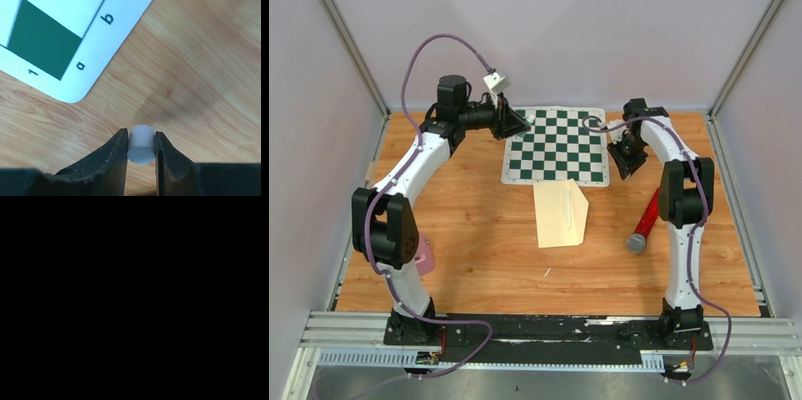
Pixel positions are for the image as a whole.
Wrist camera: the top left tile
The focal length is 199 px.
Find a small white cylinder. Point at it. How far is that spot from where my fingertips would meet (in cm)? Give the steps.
Where the fingertips would meet: pixel (141, 133), depth ≈ 14.9 cm
Small white cylinder: pixel (141, 148), depth ≈ 13.0 cm
Forward = object depth - fingertip depth = 13.0 - 14.9 = -1.9 cm
Right of the fingertips ≈ 0.1 cm
Down from the fingertips ≈ 0.7 cm
Straight-line distance = √(forward² + right² + down²) = √((-1.9)² + 0.1² + 0.7²) = 2.0 cm
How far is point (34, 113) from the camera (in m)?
0.161
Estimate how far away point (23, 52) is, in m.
0.127
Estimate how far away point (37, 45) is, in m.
0.124
